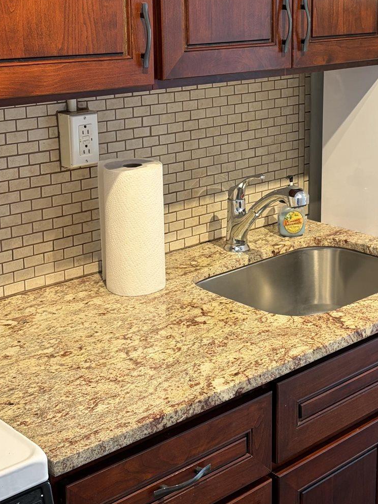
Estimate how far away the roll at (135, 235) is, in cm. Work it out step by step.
Edge pixels: (129, 159), (133, 295)
Real span ≈ 30.1 cm
Span in the image = √((133 - 129)² + (295 - 159)²) = 136 px
Focal length ≈ 880 px
Depth = focal length · real span / span in the image = 880 · 30.1 / 136 = 194.8 cm
